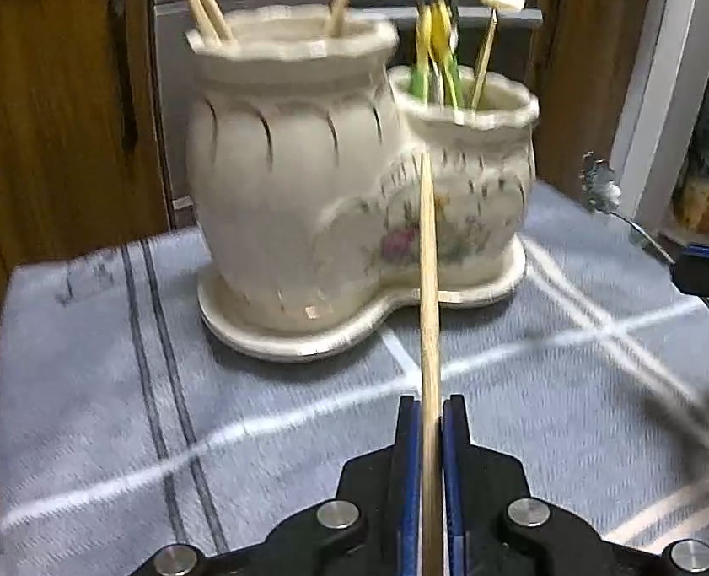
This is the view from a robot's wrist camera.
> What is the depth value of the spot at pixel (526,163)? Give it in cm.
~23.8 centimetres
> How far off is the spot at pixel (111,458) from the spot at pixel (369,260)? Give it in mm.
~149 millimetres
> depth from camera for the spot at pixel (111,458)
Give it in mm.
~207 millimetres
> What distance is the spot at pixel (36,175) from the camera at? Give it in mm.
~419 millimetres
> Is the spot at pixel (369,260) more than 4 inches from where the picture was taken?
Yes
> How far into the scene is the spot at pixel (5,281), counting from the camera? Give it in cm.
~44.3 centimetres
